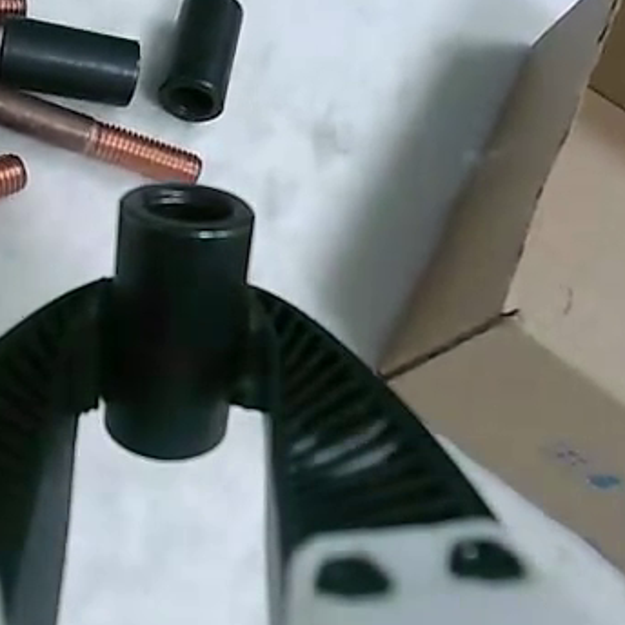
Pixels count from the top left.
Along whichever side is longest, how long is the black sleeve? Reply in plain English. Lengthwise, the black sleeve comes in at around 42 millimetres.
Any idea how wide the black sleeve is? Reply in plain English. The width across the black sleeve works out to 24 millimetres.
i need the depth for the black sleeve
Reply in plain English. The photo places the black sleeve at a depth of 115 millimetres.
